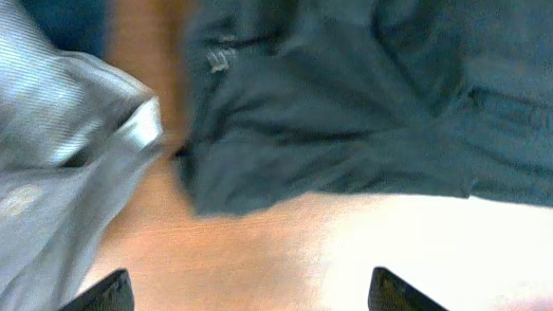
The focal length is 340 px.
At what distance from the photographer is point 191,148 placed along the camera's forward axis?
0.933 ft

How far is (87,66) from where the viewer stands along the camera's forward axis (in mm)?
237

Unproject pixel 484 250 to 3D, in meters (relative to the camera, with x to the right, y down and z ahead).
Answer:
(0.233, 0.106, 0.395)

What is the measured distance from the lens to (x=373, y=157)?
1.066ft

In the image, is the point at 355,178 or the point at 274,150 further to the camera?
the point at 355,178

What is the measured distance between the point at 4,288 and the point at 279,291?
0.24 meters

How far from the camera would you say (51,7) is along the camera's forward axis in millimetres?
239

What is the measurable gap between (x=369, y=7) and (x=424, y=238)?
24.5 cm

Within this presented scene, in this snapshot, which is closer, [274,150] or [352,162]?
[274,150]

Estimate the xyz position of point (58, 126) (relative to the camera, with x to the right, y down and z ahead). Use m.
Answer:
(-0.133, -0.018, 0.200)

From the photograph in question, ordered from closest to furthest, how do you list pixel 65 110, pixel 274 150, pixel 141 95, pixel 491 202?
pixel 65 110, pixel 141 95, pixel 274 150, pixel 491 202

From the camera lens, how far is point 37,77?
0.687 ft

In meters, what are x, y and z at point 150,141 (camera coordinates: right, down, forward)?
(-0.098, -0.011, 0.262)

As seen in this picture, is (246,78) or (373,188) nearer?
(246,78)

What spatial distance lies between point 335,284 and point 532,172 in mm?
234

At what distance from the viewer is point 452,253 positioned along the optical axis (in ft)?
1.27

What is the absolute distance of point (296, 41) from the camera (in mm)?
278

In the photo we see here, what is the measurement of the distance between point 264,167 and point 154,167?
0.320 ft

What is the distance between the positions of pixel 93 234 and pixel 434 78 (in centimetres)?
30.5

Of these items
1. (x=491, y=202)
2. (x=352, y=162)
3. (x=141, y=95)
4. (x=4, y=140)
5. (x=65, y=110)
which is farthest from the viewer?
(x=491, y=202)

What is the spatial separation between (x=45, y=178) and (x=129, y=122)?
0.09 meters

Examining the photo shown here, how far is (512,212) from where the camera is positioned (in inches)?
15.35

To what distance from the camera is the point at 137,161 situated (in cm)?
24.2
